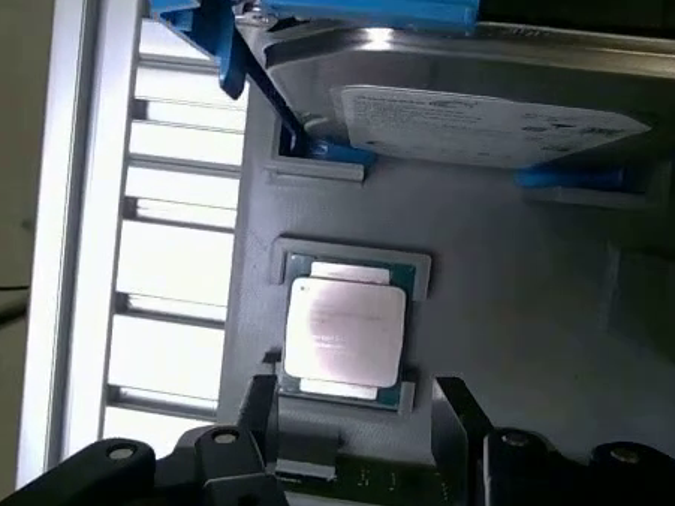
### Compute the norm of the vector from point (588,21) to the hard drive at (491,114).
I get 1.7 inches.

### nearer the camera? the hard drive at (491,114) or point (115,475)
I'd say point (115,475).

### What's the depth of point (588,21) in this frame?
Maybe 2.9 inches.

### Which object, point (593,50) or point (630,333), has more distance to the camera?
Point (630,333), by depth.

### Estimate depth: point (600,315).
Roughly 8.8 inches from the viewpoint.

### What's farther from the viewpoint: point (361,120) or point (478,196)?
It's point (478,196).

